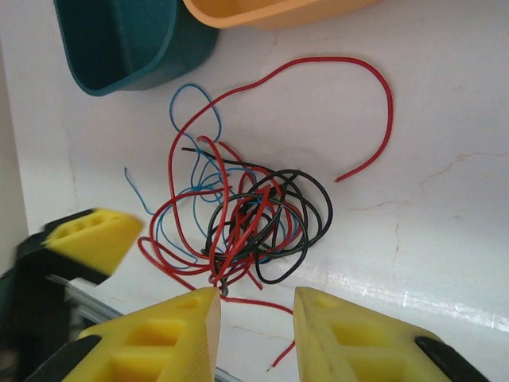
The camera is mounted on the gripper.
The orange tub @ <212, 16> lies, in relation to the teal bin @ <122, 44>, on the right side of it in the image.
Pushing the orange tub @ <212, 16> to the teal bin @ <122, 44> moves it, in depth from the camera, farther
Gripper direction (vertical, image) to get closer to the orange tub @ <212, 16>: up.
